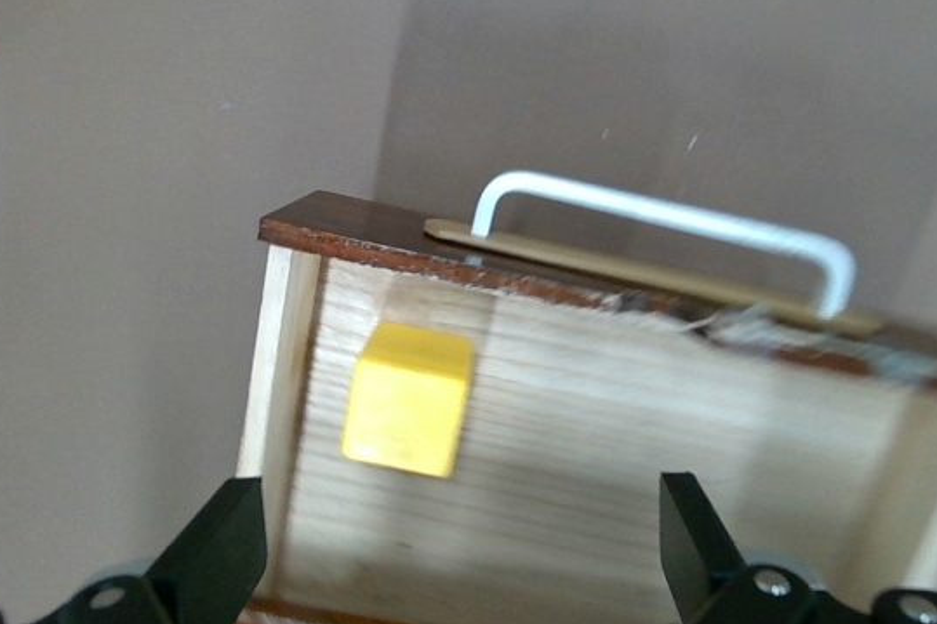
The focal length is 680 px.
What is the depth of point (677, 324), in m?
0.253
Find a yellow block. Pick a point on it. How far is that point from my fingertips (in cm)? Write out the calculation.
Where the fingertips would meet: pixel (462, 487), depth ≈ 16.4 cm
Yellow block: pixel (411, 379), depth ≈ 28.3 cm
Ahead = object depth - fingertip depth = 28.3 - 16.4 = 11.9 cm
Right of the fingertips ≈ -2.9 cm
Down from the fingertips ≈ -0.2 cm
Total distance = sqrt(ahead^2 + right^2 + down^2) = sqrt(11.9^2 + (-2.9)^2 + (-0.2)^2) = 12.2 cm
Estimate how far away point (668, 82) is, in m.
0.402
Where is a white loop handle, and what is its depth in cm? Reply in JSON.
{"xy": [758, 235], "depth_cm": 34.6}
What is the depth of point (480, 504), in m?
0.357
